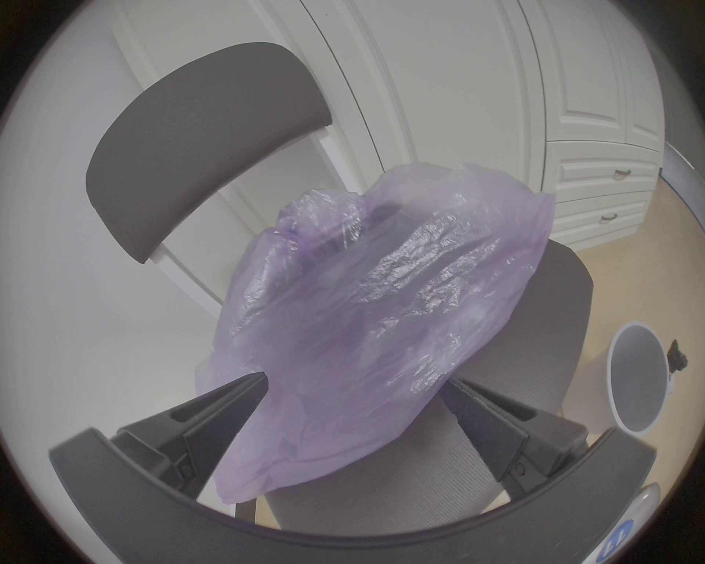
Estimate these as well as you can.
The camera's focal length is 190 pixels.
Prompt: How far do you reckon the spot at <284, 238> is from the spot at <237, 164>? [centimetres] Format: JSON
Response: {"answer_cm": 17.2}

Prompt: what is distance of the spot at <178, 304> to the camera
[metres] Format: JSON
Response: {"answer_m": 0.421}

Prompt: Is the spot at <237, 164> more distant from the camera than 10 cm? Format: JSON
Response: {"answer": true}

